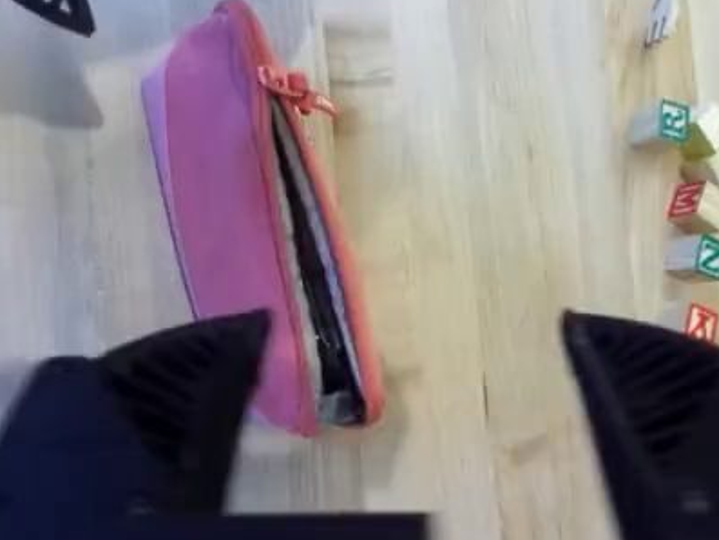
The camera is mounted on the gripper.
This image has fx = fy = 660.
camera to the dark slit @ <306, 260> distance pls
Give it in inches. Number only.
12

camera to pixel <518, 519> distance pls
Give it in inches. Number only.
17

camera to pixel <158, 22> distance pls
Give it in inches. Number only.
15

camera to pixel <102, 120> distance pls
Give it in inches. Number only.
15

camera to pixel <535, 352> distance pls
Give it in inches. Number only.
18

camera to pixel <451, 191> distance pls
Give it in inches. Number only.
18

